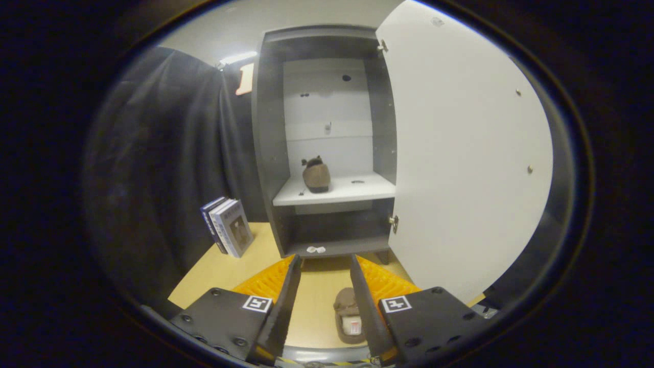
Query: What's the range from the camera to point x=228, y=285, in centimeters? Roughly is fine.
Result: Roughly 43 cm
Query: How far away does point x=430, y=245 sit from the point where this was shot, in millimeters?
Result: Roughly 280 mm
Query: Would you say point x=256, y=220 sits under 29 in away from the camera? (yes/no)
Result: No
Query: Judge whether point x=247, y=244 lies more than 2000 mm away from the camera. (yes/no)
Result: No
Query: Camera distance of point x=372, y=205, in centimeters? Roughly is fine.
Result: Roughly 77 cm
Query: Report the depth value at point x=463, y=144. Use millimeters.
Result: Roughly 182 mm
